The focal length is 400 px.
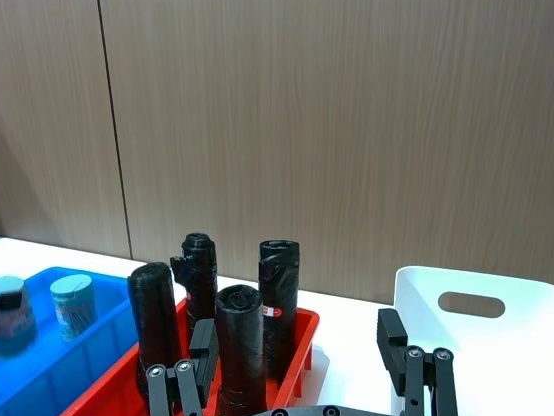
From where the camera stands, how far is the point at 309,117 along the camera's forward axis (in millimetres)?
578

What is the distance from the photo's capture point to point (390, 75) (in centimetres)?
52.3

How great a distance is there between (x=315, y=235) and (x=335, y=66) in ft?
0.851

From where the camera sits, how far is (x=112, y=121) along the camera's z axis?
693mm

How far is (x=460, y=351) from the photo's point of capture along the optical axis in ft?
1.654

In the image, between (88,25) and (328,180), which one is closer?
(328,180)

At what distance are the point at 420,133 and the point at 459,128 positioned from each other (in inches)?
1.96

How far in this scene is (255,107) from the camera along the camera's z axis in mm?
600

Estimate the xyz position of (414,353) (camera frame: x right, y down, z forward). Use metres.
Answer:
(0.050, 0.053, 0.141)

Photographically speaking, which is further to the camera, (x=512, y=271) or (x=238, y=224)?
(x=238, y=224)

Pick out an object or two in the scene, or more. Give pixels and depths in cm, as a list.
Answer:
- white box [509, 361]: 48.2 cm
- jar [70, 297]: 50.4 cm

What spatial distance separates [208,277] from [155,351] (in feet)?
0.347

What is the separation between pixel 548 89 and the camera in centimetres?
46.6

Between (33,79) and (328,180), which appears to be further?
(33,79)

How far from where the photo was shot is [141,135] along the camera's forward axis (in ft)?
2.241

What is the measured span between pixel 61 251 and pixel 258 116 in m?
0.518

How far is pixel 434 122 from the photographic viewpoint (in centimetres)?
52.3

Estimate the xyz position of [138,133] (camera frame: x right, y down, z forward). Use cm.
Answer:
(-23.9, -12.9, 68.4)
